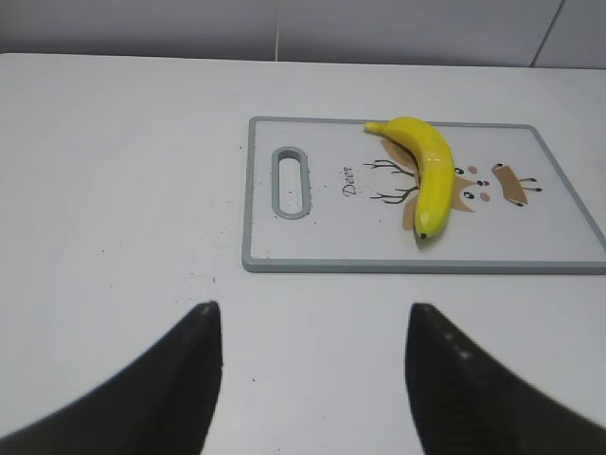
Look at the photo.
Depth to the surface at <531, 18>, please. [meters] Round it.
0.65
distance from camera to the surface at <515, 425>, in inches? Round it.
3
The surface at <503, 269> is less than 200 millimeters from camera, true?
Nope.
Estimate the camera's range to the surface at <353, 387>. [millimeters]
356
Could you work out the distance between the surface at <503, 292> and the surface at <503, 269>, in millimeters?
23
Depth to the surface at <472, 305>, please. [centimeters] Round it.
41
